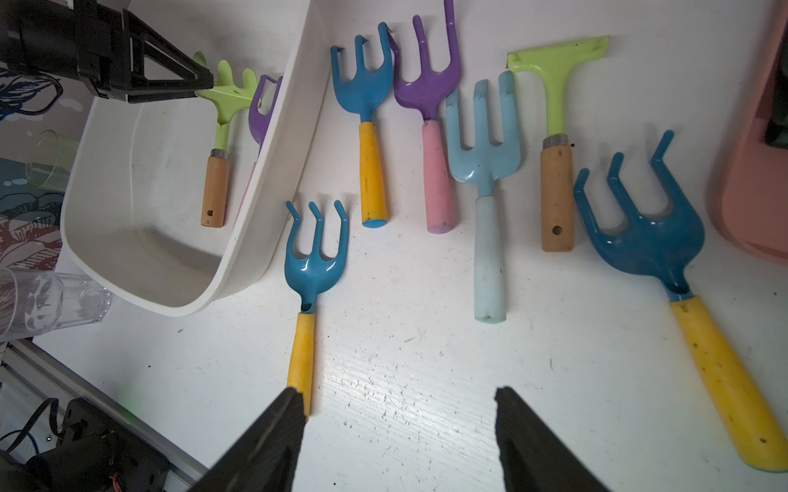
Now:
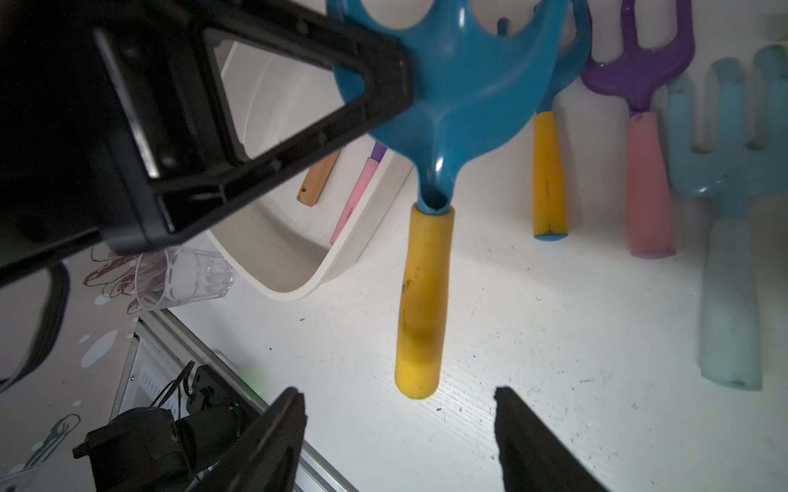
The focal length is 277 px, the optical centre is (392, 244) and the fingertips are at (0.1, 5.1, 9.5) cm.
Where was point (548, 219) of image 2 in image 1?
[367, 208]
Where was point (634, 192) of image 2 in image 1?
[425, 182]
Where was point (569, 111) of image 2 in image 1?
[389, 122]
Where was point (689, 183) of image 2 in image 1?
[460, 172]
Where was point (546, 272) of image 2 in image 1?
[378, 254]
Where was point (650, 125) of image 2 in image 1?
[434, 130]
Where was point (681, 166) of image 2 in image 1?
[454, 159]
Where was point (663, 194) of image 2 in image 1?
[445, 181]
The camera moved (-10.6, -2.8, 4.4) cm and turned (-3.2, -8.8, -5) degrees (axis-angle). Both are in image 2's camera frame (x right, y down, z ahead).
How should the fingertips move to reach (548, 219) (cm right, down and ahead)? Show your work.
Match in image 1: (367, 208)
Lens distortion: small
With the camera's turn undone = (367, 208) rotated by (3.2, 8.8, 5) degrees = (414, 192)
Shift in x = 414 - 548 = -134 px
Pixels from centre = 414 - 392 = 22 px
Depth = (focal length × move right - pixels from centre × move ahead) / shift = (277 × (-10.6) - 22 × 4.4) / (-134) = (-2936.2 - 96.8) / (-134) = -3033 / (-134) = 22.6 cm
Right of the camera = (x - centre x) × depth / focal length = (548 - 392) × 22.6 / 277 = 12.7 cm
Down from the camera = (y - centre y) × depth / focal length = (219 - 244) × 22.6 / 277 = -2.0 cm
Offset = (right, down, depth) - fingertips = (12.7, -2.0, 22.6) - (0.1, 5.1, 9.5) = (12.6, -7.1, 13.1) cm
If I closed now, would that point be between the fingertips? no
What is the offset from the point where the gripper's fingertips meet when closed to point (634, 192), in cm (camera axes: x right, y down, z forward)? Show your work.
Match in image 1: (425, 182)
Lens distortion: small
With the camera's turn undone = (425, 182) rotated by (3.2, 8.8, 5) degrees = (476, 168)
Shift in x = 476 - 634 = -158 px
Pixels from centre = 476 - 392 = 84 px
Depth = (focal length × move right - pixels from centre × move ahead) / shift = (277 × (-10.6) - 84 × 4.4) / (-158) = (-2936.2 - 369.6) / (-158) = -3305.8 / (-158) = 20.9 cm
Right of the camera ≈ 18.3 cm
Down from the camera ≈ -3.7 cm
Offset = (right, down, depth) - fingertips = (18.3, -3.7, 20.9) - (0.1, 5.1, 9.5) = (18.2, -8.8, 11.4) cm
If I closed now, would that point be between the fingertips? no
